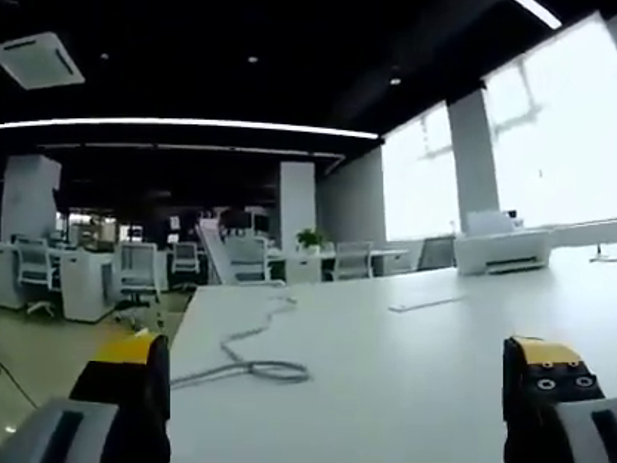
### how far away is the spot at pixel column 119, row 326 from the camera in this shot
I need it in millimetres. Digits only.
2777

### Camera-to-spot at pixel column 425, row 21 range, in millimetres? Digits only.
2178

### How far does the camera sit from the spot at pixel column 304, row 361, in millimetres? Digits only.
394

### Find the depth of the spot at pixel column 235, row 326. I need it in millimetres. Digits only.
570

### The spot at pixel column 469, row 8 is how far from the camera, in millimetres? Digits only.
1888

